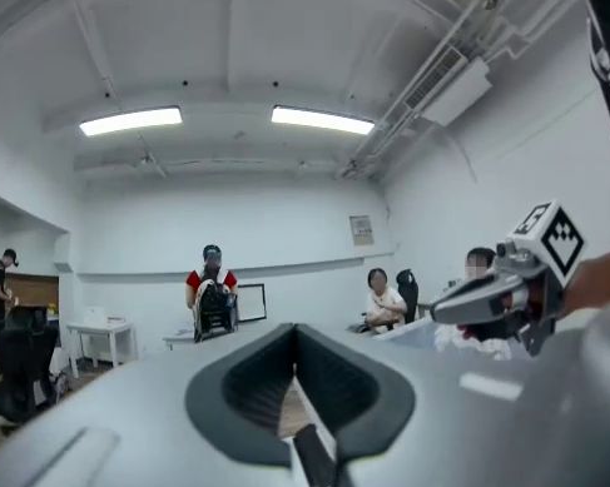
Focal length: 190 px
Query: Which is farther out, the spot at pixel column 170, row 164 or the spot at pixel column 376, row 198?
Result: The spot at pixel column 376, row 198 is the farther one.
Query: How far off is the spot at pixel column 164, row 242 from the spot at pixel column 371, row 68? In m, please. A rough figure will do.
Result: Just about 3.6 meters.
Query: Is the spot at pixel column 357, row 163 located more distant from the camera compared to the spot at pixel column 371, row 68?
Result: Yes
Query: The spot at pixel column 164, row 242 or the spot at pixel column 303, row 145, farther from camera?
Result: That would be the spot at pixel column 303, row 145.
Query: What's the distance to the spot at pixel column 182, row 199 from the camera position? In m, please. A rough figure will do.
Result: Depth: 2.5 meters.
